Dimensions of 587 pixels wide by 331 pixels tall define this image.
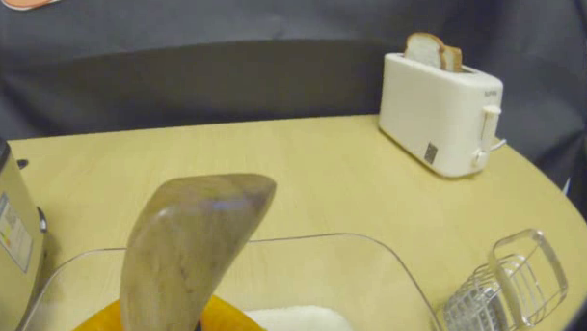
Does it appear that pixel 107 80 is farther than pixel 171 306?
Yes

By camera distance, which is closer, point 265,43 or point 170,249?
point 170,249

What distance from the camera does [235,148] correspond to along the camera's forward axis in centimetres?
53.4

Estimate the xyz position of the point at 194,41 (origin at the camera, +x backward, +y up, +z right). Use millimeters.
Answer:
(-540, 270, -168)

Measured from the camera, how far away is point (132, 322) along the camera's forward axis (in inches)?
3.04

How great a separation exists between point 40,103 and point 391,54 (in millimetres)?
777

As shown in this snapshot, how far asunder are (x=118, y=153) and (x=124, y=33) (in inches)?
10.97

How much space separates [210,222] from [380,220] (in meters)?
0.331

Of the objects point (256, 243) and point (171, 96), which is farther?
point (171, 96)

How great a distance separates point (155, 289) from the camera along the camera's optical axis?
75mm

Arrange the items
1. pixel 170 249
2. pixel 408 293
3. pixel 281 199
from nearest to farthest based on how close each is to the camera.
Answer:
pixel 170 249
pixel 408 293
pixel 281 199

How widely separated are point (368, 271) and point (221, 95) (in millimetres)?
471

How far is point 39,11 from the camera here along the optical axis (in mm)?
447

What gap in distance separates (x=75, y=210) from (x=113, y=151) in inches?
7.82

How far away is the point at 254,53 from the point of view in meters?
0.569

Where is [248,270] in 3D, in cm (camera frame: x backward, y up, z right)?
(-30.0, -11.7, -3.9)

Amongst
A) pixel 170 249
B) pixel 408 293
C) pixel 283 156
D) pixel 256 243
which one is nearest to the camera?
pixel 170 249

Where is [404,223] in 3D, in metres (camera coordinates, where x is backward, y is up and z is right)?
(-0.373, -0.075, 0.143)

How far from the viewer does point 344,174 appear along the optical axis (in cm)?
46.8

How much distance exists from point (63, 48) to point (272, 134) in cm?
48.9

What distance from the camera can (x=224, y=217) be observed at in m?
0.082

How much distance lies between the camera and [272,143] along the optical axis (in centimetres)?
54.9

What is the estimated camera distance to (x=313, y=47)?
57.5 centimetres
